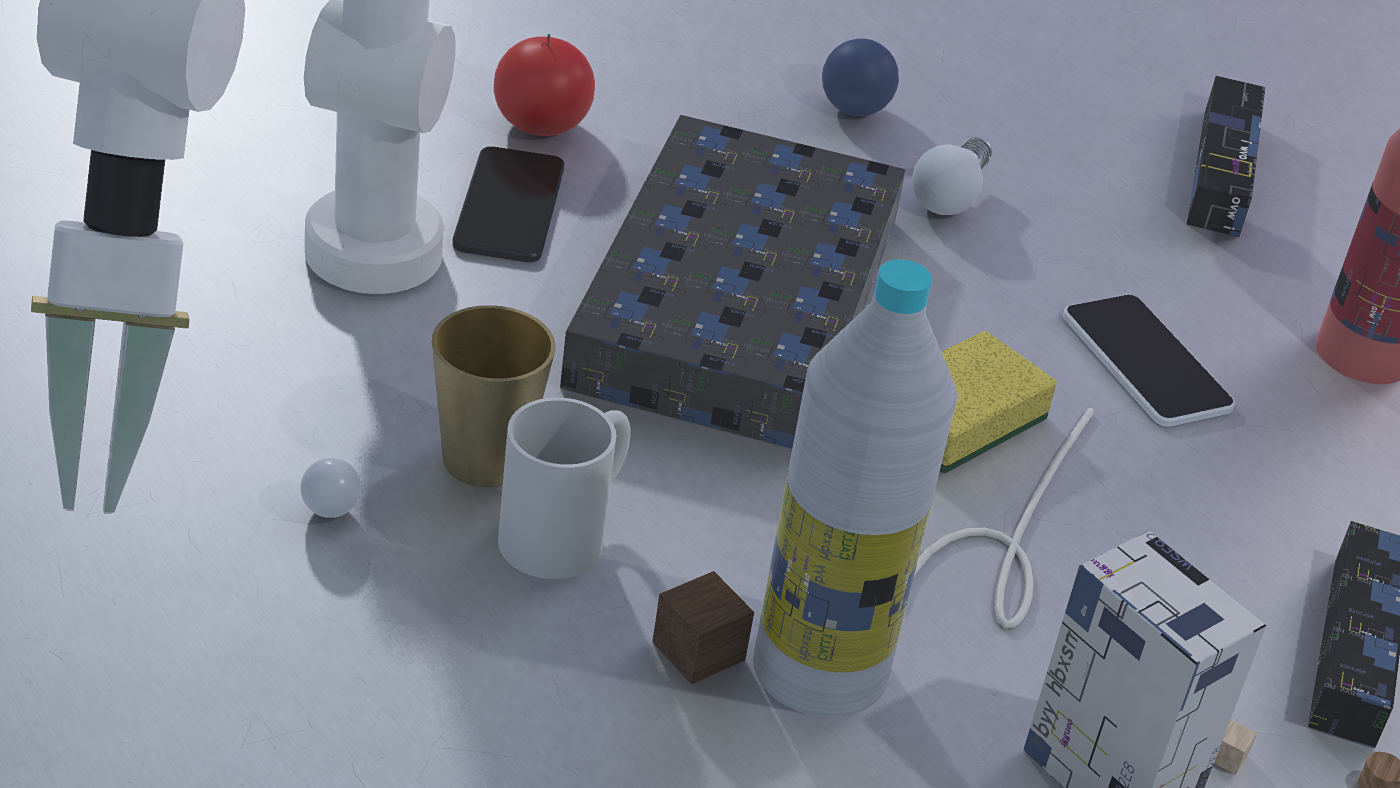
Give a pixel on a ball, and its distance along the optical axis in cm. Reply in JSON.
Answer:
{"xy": [860, 77], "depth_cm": 195.9}

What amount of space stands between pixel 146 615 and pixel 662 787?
1.126 ft

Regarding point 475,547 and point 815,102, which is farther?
point 815,102

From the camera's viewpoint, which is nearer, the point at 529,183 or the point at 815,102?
the point at 529,183

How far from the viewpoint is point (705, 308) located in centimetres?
166.9

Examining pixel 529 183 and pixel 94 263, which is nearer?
pixel 94 263

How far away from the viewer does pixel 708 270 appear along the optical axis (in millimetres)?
1707

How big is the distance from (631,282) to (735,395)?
0.126 m

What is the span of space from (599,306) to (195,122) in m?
0.433

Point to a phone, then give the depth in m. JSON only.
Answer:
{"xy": [1148, 360], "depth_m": 1.761}

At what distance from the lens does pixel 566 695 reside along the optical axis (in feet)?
4.684

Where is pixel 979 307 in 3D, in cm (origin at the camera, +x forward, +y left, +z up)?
(180.4, -21.9, 6.8)

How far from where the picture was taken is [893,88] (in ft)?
6.484

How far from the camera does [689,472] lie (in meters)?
1.607

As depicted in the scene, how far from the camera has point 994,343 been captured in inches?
67.20

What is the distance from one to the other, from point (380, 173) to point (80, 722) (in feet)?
1.615

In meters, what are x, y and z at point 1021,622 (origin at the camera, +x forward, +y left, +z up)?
(1.529, -0.214, -0.152)

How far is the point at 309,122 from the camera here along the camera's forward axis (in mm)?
1894

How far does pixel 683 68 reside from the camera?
2.033m
